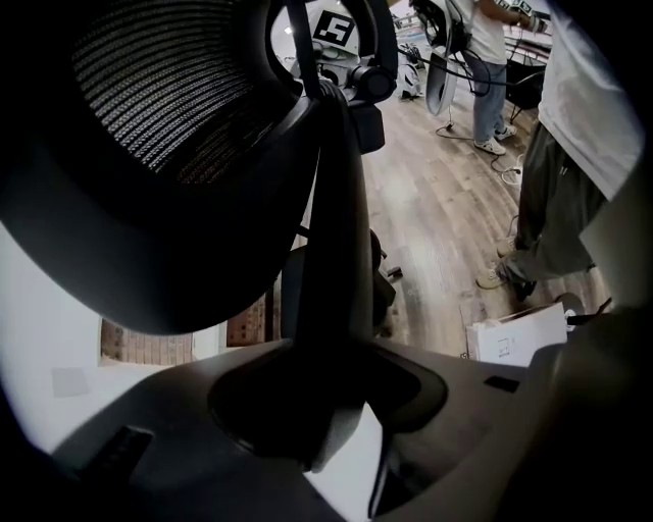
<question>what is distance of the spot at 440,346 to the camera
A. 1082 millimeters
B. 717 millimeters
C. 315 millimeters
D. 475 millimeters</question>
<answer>B</answer>
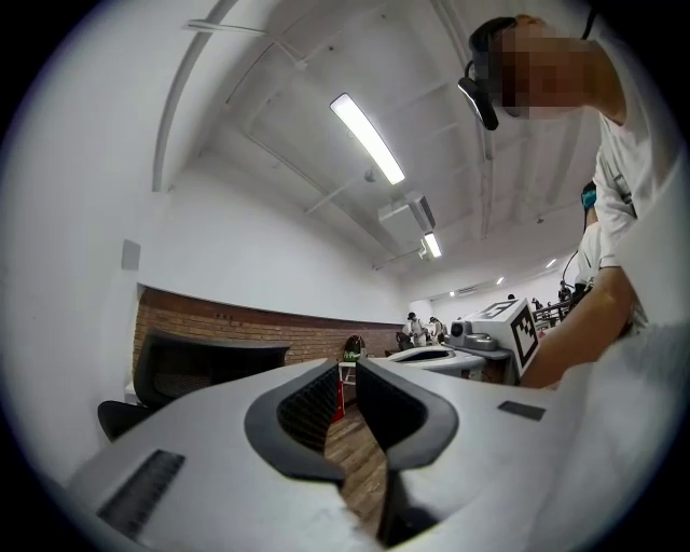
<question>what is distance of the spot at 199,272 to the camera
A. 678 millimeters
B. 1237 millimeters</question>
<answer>B</answer>
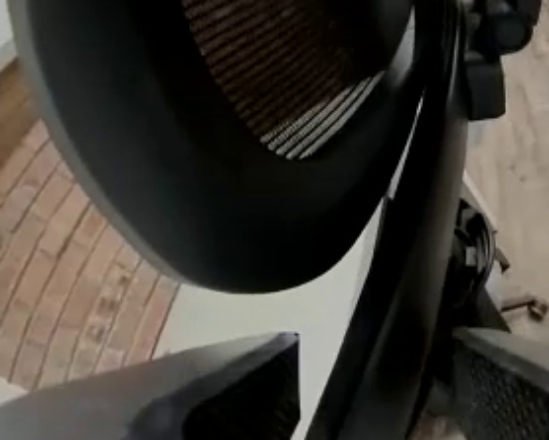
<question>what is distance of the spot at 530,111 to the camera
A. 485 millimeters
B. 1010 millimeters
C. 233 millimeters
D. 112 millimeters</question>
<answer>B</answer>
